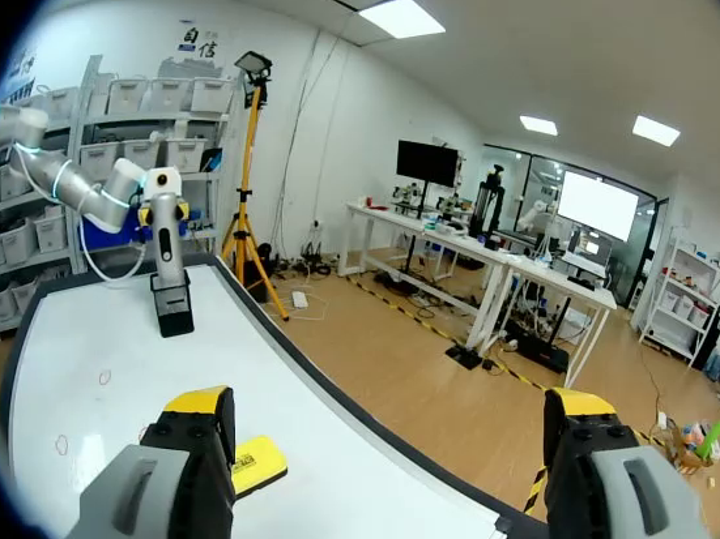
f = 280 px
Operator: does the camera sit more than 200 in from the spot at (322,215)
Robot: nope
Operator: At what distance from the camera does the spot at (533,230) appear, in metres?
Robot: 2.578
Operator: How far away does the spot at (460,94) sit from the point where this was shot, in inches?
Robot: 136.3
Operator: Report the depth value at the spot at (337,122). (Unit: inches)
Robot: 110.6
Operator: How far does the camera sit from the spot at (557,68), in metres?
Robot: 1.712
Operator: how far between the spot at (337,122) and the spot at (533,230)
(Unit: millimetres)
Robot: 2514
